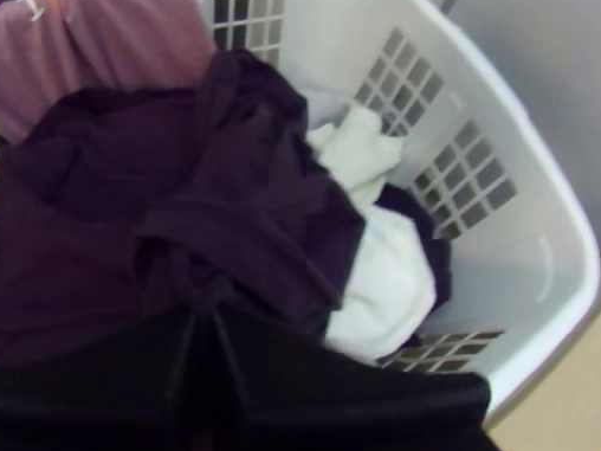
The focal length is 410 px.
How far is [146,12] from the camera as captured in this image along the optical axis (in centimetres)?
29.4

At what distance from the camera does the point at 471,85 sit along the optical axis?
0.326 metres

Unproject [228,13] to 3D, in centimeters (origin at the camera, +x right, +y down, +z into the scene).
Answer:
(-6.2, -20.8, 35.9)

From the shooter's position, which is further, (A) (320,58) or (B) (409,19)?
(A) (320,58)

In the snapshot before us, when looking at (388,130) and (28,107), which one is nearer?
(28,107)

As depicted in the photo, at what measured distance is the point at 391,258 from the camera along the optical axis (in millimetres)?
255

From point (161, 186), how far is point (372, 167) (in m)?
0.202

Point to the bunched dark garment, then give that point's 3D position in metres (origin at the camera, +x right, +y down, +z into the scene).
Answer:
[77, 186], at (-0.176, -0.031, 0.289)

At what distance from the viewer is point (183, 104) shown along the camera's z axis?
34.5 cm

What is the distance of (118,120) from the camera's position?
317 millimetres

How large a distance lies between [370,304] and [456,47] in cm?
23.8

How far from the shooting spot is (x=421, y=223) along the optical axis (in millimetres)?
421

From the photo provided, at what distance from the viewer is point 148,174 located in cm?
30.6

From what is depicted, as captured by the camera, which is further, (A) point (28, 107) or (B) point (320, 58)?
(B) point (320, 58)

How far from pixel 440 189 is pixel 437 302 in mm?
111

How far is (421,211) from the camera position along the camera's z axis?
0.426m

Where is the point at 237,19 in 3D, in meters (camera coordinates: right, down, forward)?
(-0.055, -0.206, 0.369)

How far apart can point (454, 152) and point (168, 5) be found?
0.961ft
